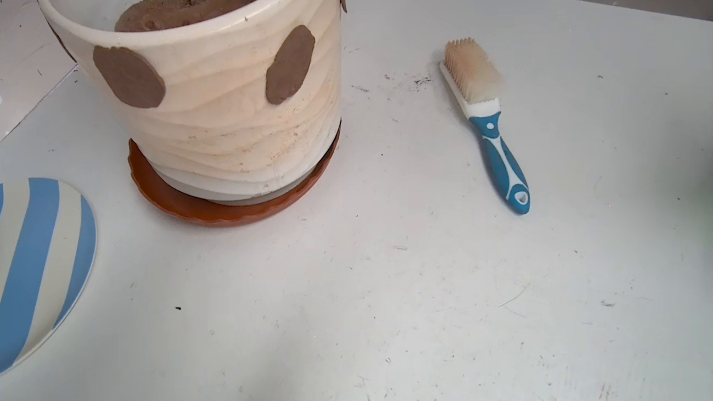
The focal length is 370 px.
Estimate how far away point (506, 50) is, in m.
0.414
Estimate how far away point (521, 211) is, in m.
0.315
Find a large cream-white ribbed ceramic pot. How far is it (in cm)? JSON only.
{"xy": [195, 84], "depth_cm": 22.0}
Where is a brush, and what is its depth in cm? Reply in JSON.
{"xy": [472, 77], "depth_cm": 35.6}
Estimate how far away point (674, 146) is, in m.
0.334
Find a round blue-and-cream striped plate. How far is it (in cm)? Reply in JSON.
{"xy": [26, 224], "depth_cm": 37.1}
